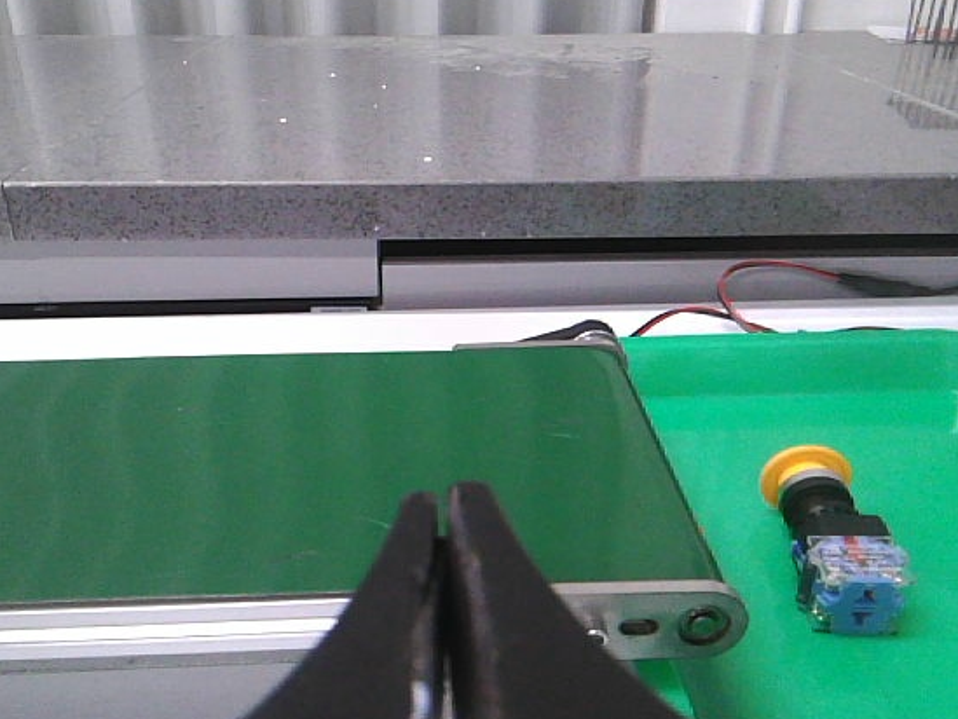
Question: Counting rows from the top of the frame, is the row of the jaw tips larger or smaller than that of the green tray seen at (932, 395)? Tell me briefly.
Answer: The row number is larger for the jaw tips.

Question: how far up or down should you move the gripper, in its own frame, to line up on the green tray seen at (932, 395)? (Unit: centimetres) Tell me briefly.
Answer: It's 13.5 cm down in the gripper's frame.

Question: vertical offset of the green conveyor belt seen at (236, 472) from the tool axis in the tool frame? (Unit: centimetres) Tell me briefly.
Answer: The gripper should go 9.0 cm down.

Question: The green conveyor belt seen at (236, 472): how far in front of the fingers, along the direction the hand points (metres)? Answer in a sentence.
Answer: Measured along the approach axis, the fingertips are short of the green conveyor belt seen at (236, 472) by 0.174 m.

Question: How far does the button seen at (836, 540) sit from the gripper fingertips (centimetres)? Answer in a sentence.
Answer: From the fingertips, the distance to the button seen at (836, 540) comes to 26.5 cm.

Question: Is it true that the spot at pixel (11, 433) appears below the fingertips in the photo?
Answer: No.

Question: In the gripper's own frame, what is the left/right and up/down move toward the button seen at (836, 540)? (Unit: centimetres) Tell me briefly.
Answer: Go 14.8 cm right and 12.3 cm down.

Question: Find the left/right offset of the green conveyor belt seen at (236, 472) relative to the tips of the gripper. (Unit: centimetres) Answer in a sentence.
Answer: Measured left/right from the fingertips, the green conveyor belt seen at (236, 472) sits 7.7 cm left.

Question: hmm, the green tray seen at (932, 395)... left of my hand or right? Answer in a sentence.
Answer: With the gripper as reference, the green tray seen at (932, 395) sits to the right.

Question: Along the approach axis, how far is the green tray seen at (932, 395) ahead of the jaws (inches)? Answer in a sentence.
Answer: The axial distance from the jaws to the green tray seen at (932, 395) is 13.2 in.

